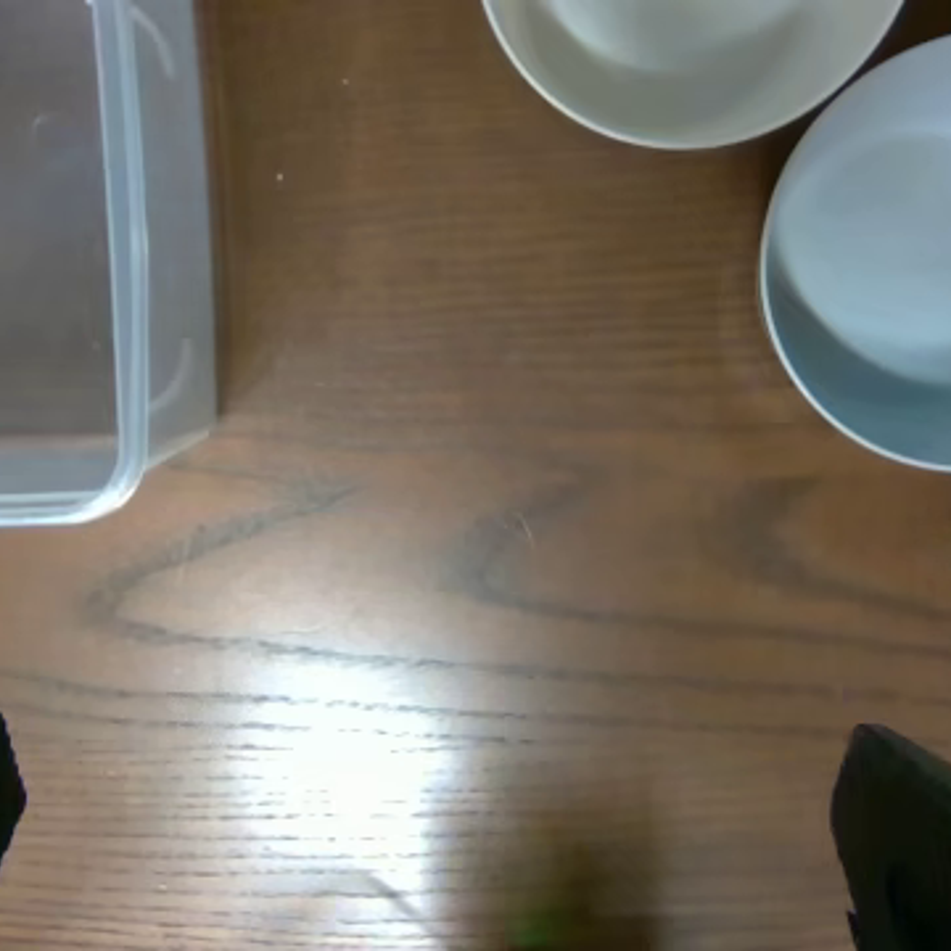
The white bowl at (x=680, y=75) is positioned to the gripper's right.
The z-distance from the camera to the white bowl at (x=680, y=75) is 27.6 centimetres.
